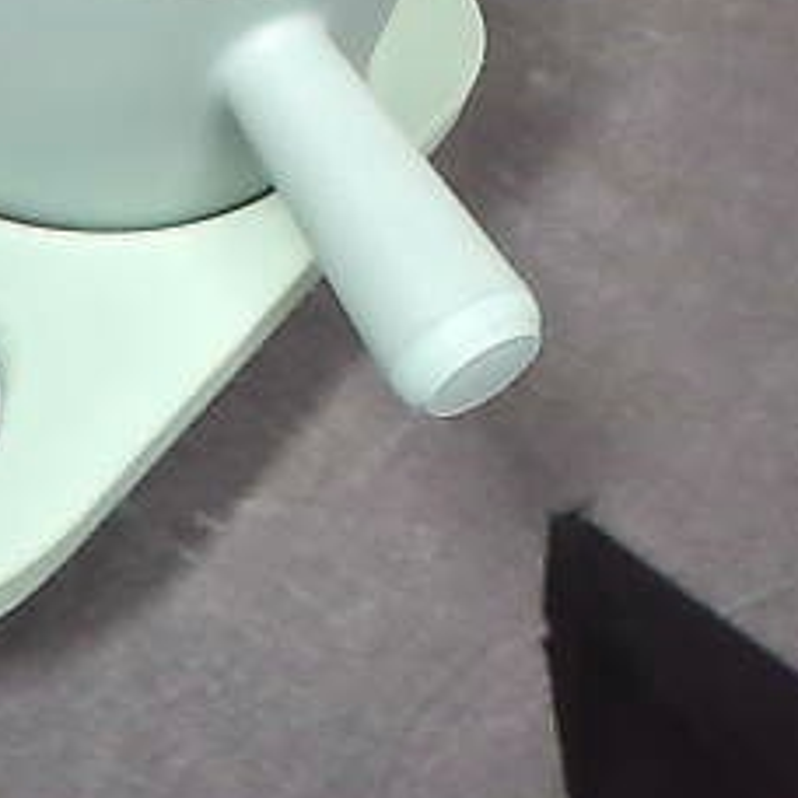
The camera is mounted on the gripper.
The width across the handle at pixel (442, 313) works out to 1.1 inches.
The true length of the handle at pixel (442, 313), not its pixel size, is 3.4 inches.
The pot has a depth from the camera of 12.5 inches.
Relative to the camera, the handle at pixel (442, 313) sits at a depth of 11.2 inches.
